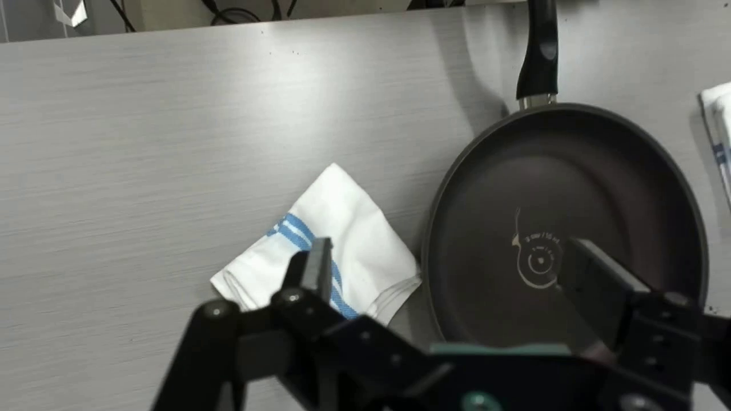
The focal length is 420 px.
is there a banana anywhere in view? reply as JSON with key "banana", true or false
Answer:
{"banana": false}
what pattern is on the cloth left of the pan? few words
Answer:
blue stripes
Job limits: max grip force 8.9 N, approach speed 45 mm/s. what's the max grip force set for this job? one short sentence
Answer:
The max grip force is 8.9 N.
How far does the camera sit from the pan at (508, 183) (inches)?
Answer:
About 17.4 inches.
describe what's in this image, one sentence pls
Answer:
A black gripper is over a gray counter with a dark frying pan, a white cloth with blue stripes beside it, and part of another white cloth at the right edge.
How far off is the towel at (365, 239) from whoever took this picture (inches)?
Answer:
About 16.7 inches.
